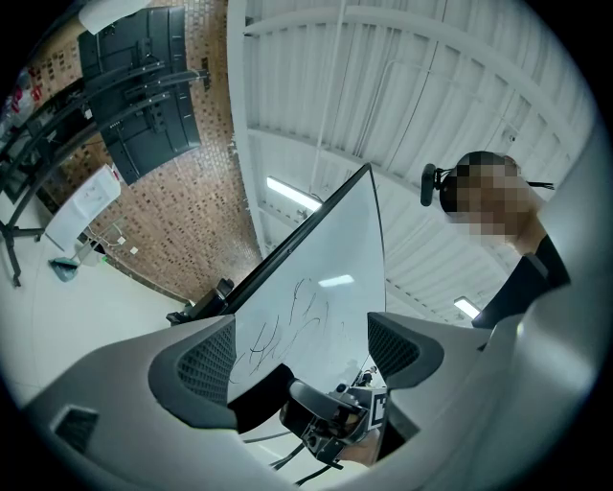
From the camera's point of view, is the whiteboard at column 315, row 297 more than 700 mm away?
No.
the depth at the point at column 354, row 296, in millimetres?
462 mm.
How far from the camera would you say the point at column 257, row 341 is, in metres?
0.199 m.
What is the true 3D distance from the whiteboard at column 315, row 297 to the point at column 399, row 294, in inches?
118.6 in.
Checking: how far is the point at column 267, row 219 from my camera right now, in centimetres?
339.5 cm.
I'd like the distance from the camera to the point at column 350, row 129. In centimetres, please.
134.3 cm.
